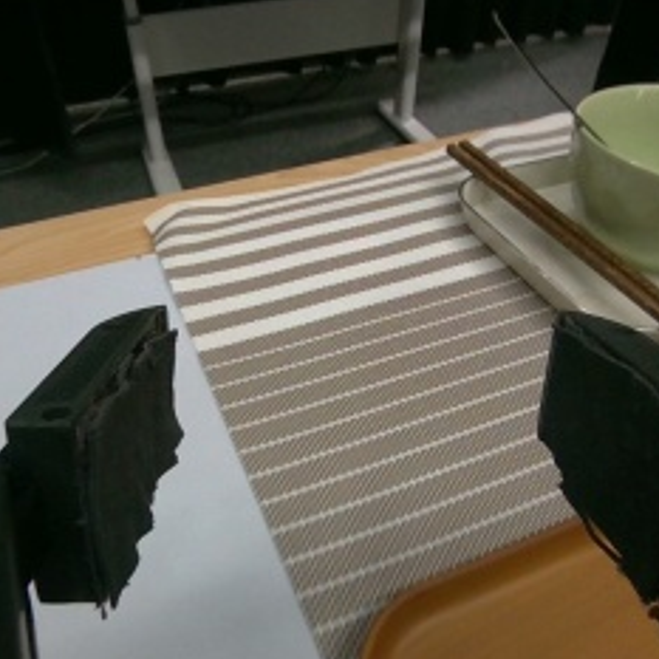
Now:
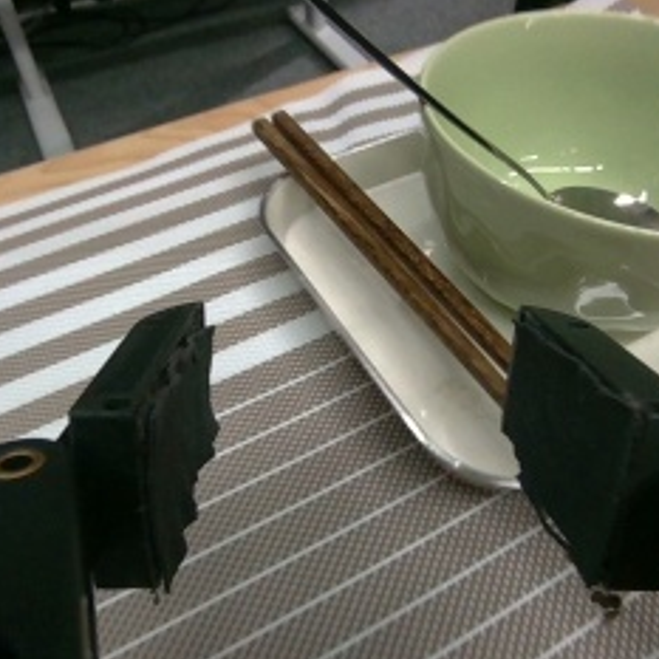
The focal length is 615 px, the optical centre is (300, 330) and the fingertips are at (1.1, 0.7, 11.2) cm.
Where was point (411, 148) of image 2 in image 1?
[551, 168]
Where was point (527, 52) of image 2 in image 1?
[639, 110]
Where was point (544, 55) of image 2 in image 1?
[650, 112]
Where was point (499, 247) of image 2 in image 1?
[629, 211]
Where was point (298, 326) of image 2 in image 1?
[481, 264]
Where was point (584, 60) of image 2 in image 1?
out of view
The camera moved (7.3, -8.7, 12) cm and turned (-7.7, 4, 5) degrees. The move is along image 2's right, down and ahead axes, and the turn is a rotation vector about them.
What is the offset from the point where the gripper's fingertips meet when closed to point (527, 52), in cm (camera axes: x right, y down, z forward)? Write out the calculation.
Match in image 1: (639, 110)
Lens distortion: small
With the camera's turn undone = (639, 110) rotated by (7.7, -4, -5) degrees = (580, -7)
Disparity in y = -7 - 52 = -59 px
Pixels from centre = -7 - 330 = -337 px
Depth = (focal length * move down - pixels from centre * move ahead) / disparity = (615 * (-8.7) - (-337) * 12) / (-59) = (-5350.5 - (-4044)) / (-59) = -1306.5 / (-59) = 22.1 cm
Right of the camera = (x - centre x) * depth / focal length = (527 - 300) * 22.1 / 615 = 8.2 cm
Down from the camera = (y - centre y) * depth / focal length = (52 - 330) * 22.1 / 615 = -10.0 cm
Offset = (right, down, depth) - fingertips = (8.2, -10.0, 22.1) - (1.1, 0.7, 11.2) = (7.1, -10.7, 10.9) cm
Between the fingers? no
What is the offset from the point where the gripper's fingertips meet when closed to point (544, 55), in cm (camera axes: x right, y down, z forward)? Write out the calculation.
Match in image 1: (650, 112)
Lens distortion: small
With the camera's turn undone = (650, 112) rotated by (7.7, -4, -5) degrees = (590, -6)
Disparity in y = -6 - 55 = -61 px
Pixels from centre = -6 - 330 = -336 px
Depth = (focal length * move down - pixels from centre * move ahead) / disparity = (615 * (-8.7) - (-336) * 12) / (-61) = (-5350.5 - (-4032)) / (-61) = -1318.5 / (-61) = 21.6 cm
Right of the camera: about 8.7 cm
Down from the camera: about -9.8 cm
Offset = (right, down, depth) - fingertips = (8.7, -9.8, 21.6) - (1.1, 0.7, 11.2) = (7.6, -10.5, 10.4) cm
Between the fingers? no
